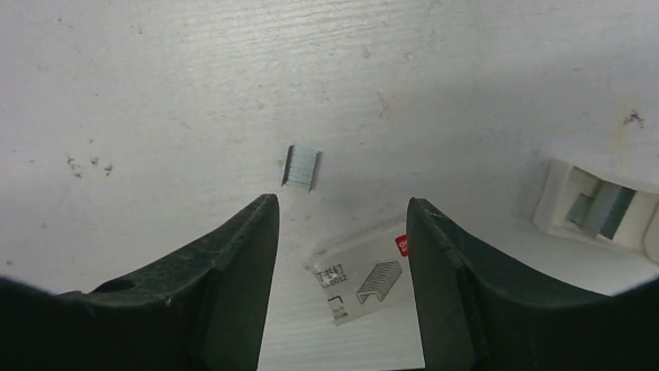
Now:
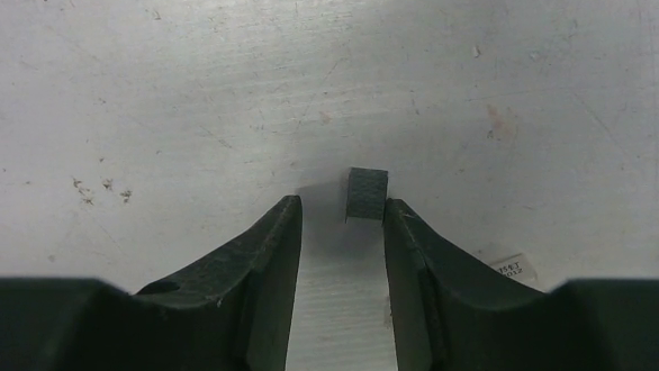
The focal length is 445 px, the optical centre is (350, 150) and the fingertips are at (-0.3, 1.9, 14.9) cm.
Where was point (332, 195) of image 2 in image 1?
[268, 165]
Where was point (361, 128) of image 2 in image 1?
[287, 112]
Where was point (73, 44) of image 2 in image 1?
[77, 52]
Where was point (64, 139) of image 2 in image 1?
[63, 125]
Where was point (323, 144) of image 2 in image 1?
[259, 125]
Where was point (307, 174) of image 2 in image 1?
[248, 149]
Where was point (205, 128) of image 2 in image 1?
[171, 114]
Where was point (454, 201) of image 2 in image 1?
[359, 168]
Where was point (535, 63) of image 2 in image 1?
[409, 61]
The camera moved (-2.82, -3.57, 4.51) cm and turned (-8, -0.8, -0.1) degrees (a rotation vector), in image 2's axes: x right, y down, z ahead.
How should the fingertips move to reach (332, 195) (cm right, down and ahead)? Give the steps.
In image 1: (268, 165)
Lens distortion: small
With the camera's turn undone = (268, 165) rotated by (8, 0.8, 0.1) degrees = (274, 103)
Disparity in y = 103 - 195 = -92 px
Pixels from centre = 103 - 150 = -47 px
Depth = (focal length * move down - pixels from centre * move ahead) / disparity = (445 * (-3.57) - (-47) * 4.51) / (-92) = (-1588.65 - (-211.97)) / (-92) = -1376.68 / (-92) = 15.0 cm
Right of the camera = (x - centre x) * depth / focal length = (332 - 350) * 15.0 / 445 = -0.6 cm
Down from the camera = (y - centre y) * depth / focal length = (195 - 150) * 15.0 / 445 = 1.5 cm
From the fingertips = (right, down, depth) - fingertips = (-0.6, 1.5, 15.0) - (-0.3, 1.9, 14.9) = (-0.3, -0.4, 0.1) cm
Between the fingers? yes
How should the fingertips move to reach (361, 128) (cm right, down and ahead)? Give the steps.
In image 1: (287, 112)
Lens distortion: small
With the camera's turn undone = (287, 112) rotated by (8, 0.8, 0.1) degrees = (292, 48)
Disparity in y = 48 - 128 = -80 px
Pixels from centre = 48 - 150 = -102 px
Depth = (focal length * move down - pixels from centre * move ahead) / disparity = (445 * (-3.57) - (-102) * 4.51) / (-80) = (-1588.65 - (-460.02)) / (-80) = -1128.63 / (-80) = 14.1 cm
Right of the camera = (x - centre x) * depth / focal length = (361 - 350) * 14.1 / 445 = 0.3 cm
Down from the camera = (y - centre y) * depth / focal length = (128 - 150) * 14.1 / 445 = -0.7 cm
From the fingertips = (right, down, depth) - fingertips = (0.3, -0.7, 14.1) - (-0.3, 1.9, 14.9) = (0.6, -2.6, -0.8) cm
Between the fingers? no
